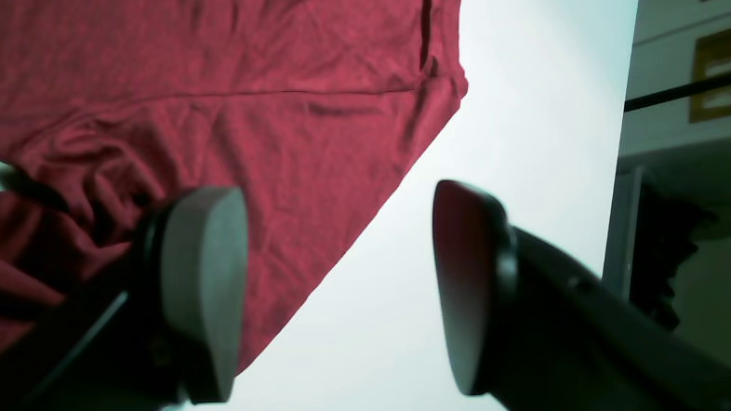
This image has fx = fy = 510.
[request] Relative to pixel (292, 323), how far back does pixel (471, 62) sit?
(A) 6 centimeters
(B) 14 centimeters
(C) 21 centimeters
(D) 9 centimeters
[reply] (B) 14 centimeters
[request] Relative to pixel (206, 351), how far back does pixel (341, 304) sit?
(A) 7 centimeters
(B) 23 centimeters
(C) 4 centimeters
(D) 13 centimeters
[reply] (B) 23 centimeters
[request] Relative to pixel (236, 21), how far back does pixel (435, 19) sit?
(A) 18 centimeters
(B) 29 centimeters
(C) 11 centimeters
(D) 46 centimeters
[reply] (C) 11 centimeters
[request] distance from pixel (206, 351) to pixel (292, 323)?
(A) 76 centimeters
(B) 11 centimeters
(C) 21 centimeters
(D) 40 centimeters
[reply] (C) 21 centimeters
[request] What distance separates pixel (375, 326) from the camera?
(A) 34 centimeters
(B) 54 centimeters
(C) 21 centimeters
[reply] (A) 34 centimeters
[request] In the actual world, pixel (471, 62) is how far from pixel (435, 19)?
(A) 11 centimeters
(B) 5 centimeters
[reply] (B) 5 centimeters
